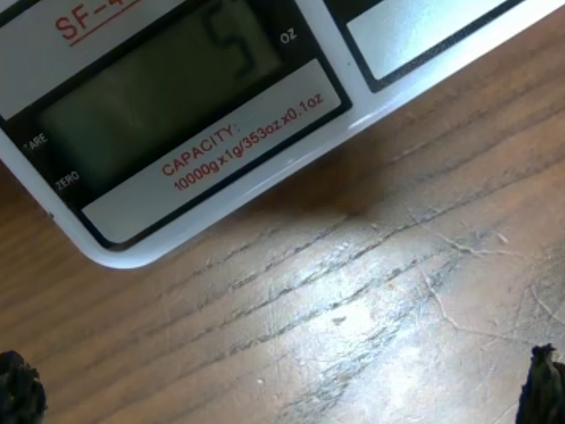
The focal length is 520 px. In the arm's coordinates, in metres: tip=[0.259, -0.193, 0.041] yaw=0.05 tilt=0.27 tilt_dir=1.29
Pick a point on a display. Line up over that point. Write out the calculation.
Display: pixel (143, 105)
Spot straight below the gripper: (266, 288)
Gap right in the picture ≈ -0.028 m
Gap up in the picture ≈ 0.051 m
Picture right, in the arm's axes = (cos(yaw), sin(yaw)) = (cos(0.05), sin(0.05)) = (0.999, 0.050)
Picture up, in the arm's axes = (-sin(yaw), cos(yaw)) = (-0.050, 0.999)
Move = gap right · picture right + gap up · picture up = -0.028 · (0.999, 0.050) + 0.051 · (-0.050, 0.999) = (-0.031, 0.050) m
Goal = tip + move = (0.259, -0.193) + (-0.031, 0.050) = (0.228, -0.143) m
Length of the move = √((-0.031)² + 0.050²) = 0.059 m
Lined up already (within 0.02 m)? 0.059 ≥ 0.02, so no
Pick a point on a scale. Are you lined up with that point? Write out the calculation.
Scale: pixel (164, 56)
Spot straight below the gripper: (266, 288)
Gap right in the picture ≈ -0.023 m
Gap up in the picture ≈ 0.062 m
Picture right, in the arm's axes = (cos(yaw), sin(yaw)) = (cos(0.05), sin(0.05)) = (0.999, 0.050)
Picture up, in the arm's axes = (-sin(yaw), cos(yaw)) = (-0.050, 0.999)
Move = gap right · picture right + gap up · picture up = -0.023 · (0.999, 0.050) + 0.062 · (-0.050, 0.999) = (-0.026, 0.061) m
Goal = tip + move = (0.259, -0.193) + (-0.026, 0.061) = (0.233, -0.132) m
Length of the move = √((-0.026)² + 0.061²) = 0.066 m
Lined up (within 0.02 m)? 0.066 ≥ 0.02, so no
